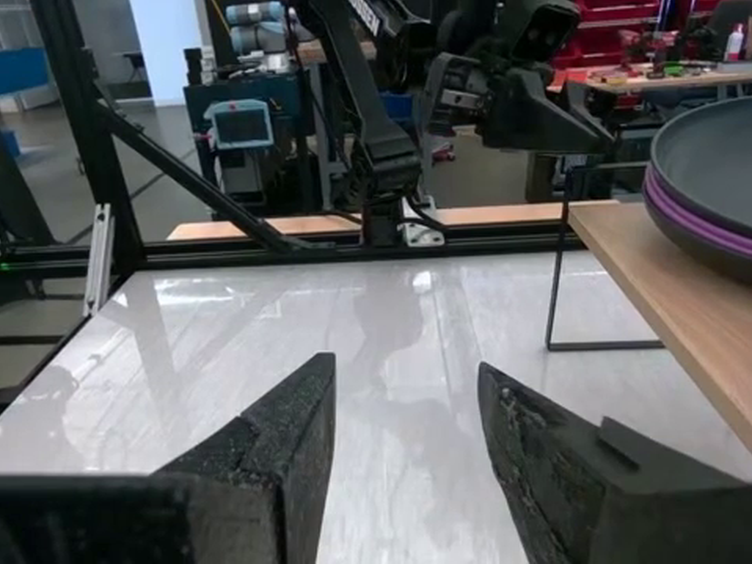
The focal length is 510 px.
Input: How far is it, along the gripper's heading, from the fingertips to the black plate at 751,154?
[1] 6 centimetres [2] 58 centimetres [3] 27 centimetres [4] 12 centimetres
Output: 3
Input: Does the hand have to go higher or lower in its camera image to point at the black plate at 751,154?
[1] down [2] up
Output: 2
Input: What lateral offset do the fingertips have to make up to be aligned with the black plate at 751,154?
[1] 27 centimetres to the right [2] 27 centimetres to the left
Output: 1
